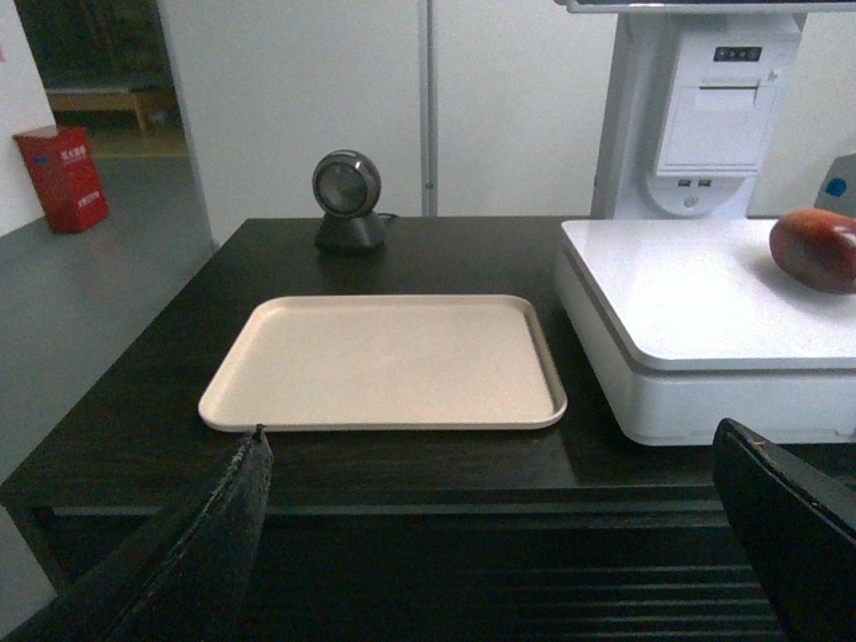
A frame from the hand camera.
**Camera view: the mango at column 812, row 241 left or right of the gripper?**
right

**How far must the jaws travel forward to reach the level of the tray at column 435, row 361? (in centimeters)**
35

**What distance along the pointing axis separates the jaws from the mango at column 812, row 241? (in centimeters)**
32

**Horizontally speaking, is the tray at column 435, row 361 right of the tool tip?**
no

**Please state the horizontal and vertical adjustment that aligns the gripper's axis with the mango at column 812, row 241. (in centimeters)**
29 right; 8 down

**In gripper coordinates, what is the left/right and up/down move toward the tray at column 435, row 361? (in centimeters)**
1 left; 21 down

